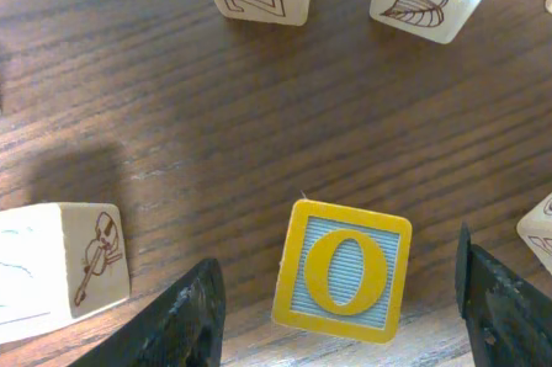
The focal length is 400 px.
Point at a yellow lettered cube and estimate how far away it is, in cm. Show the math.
Location: (340, 285)
Edge pixels: (331, 333), (355, 209)
Apparent size = √((355 - 331)² + (333 - 209)²) = 126 px
Actual size ≈ 2.9 cm
Distance = focal length × actual size / apparent size = 400 × 2.9 / 126 = 9.2 cm
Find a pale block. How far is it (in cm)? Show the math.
Location: (33, 267)
Edge pixels: (15, 210), (41, 333)
Apparent size = √((41 - 15)² + (333 - 210)²) = 126 px
Actual size ≈ 2.9 cm
Distance = focal length × actual size / apparent size = 400 × 2.9 / 126 = 9.2 cm
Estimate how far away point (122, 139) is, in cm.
12.9
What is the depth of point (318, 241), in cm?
9.5
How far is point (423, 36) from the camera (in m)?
0.136
